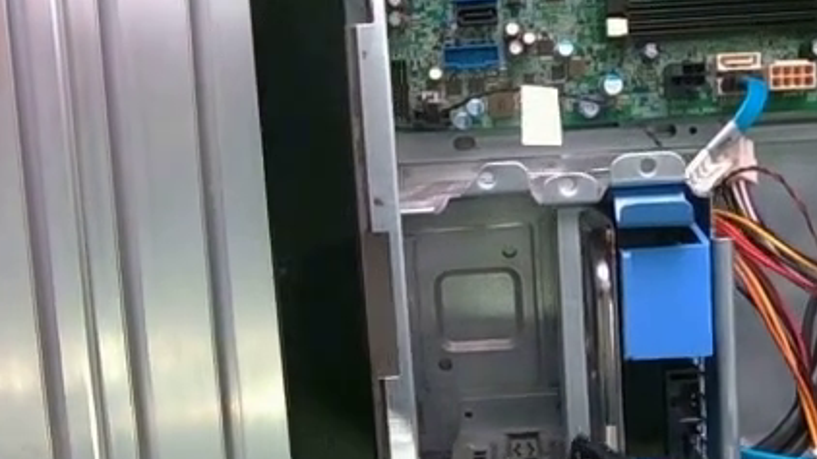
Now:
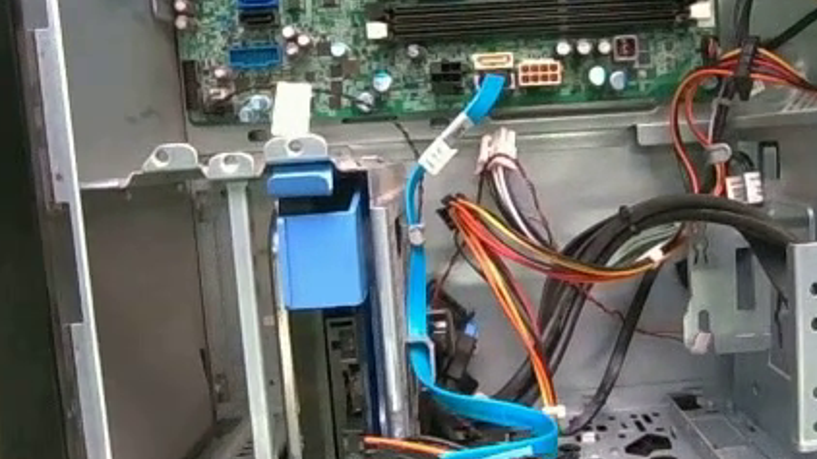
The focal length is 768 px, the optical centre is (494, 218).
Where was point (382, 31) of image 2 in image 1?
[621, 29]
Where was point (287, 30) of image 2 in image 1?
[510, 26]
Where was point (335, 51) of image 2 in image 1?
[562, 50]
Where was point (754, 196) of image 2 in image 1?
out of view
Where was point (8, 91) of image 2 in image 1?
[333, 99]
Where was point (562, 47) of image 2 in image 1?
out of view
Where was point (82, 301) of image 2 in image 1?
[399, 349]
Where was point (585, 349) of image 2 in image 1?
out of view
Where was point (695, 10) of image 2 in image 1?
out of view
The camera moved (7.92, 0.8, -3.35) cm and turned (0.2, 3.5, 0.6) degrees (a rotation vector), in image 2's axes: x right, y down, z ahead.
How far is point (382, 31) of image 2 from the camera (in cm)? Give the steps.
In image 1: (621, 29)
Lens distortion: small
Corrected for the turn = (621, 29) rotated by (-0.2, -3.5, -0.6) degrees = (571, 32)
Disparity in x = 571 - 382 = 189 px
Pixels from centre = 571 - 494 = 77 px
Depth = (focal length · move right - pixels from centre · move ahead) / disparity = (768 · 7.92 - 77 · (-3.35)) / 189 = (6082.56 - (-257.95)) / 189 = 6340.51 / 189 = 33.5 cm
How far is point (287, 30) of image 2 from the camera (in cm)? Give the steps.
In image 1: (510, 26)
Lens distortion: small
Corrected for the turn = (510, 26) rotated by (-0.2, -3.5, -0.6) degrees = (461, 29)
Disparity in x = 461 - 287 = 174 px
Pixels from centre = 461 - 494 = -33 px
Depth = (focal length · move right - pixels from centre · move ahead) / disparity = (768 · 7.92 - (-33) · (-3.35)) / 174 = (6082.56 - 110.55) / 174 = 5972.01 / 174 = 34.3 cm
